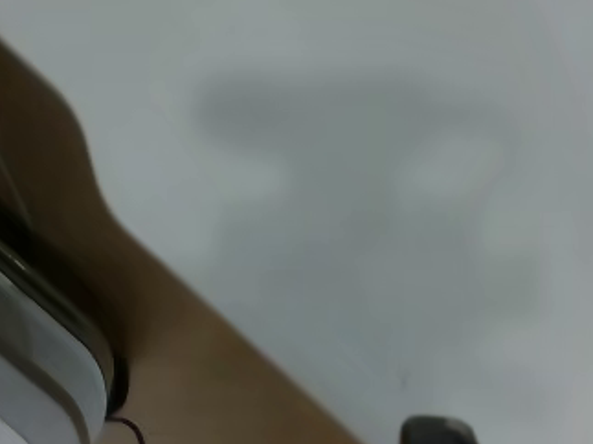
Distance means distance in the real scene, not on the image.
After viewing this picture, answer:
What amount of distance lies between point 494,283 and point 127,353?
169 millimetres

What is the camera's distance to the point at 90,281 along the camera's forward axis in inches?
19.65

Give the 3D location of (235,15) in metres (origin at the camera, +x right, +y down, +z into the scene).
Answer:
(-0.026, -0.090, 0.482)

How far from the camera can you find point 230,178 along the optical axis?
1.618ft

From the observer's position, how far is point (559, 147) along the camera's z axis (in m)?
0.498

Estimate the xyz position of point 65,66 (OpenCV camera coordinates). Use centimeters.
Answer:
(-10.0, -6.8, 48.1)

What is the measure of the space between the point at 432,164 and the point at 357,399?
4.43 inches

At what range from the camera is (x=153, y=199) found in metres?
0.493

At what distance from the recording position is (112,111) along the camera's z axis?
0.485 meters

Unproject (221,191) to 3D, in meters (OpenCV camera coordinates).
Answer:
(-0.033, -0.013, 0.494)

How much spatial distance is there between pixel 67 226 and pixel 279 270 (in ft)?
0.318

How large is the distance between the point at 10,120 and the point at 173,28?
83mm

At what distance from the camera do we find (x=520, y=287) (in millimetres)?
508

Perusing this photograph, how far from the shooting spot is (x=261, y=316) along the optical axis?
0.504m

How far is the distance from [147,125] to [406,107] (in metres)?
0.114

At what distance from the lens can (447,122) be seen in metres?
0.494

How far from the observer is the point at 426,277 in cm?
50.5
